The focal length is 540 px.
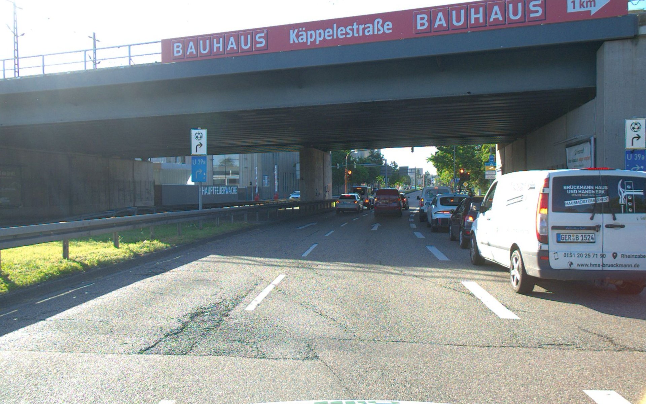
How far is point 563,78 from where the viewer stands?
20383 mm

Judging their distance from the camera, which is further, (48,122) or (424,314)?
(48,122)

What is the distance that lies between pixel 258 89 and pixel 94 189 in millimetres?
28940

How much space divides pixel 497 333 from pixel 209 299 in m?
3.71

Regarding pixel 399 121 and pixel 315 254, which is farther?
pixel 399 121

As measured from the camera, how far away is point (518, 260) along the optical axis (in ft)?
28.9

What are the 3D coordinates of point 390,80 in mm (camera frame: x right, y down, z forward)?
(2574, -4642, 22452)

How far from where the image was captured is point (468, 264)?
1098cm

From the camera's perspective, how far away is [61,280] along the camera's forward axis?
27.3ft

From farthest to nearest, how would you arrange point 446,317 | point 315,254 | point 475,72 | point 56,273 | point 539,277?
point 475,72 > point 315,254 > point 539,277 > point 56,273 > point 446,317

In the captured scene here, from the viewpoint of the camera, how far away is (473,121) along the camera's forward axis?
31093 millimetres

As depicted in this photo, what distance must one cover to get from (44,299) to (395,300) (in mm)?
4736

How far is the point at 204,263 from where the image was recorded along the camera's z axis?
1067cm

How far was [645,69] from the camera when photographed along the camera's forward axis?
17.8 meters

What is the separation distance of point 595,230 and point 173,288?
242 inches

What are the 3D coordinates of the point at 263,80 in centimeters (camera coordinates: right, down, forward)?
(-288, -501, 2428)

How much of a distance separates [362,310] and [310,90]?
17.9 m

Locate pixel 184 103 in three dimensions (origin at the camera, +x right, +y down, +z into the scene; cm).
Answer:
(-677, -429, 2564)

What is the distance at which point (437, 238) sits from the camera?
16.8m

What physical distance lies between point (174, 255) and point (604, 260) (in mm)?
8634

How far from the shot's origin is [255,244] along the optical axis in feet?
48.3

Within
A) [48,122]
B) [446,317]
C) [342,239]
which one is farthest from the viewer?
[48,122]

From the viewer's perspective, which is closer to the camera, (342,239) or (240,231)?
(342,239)
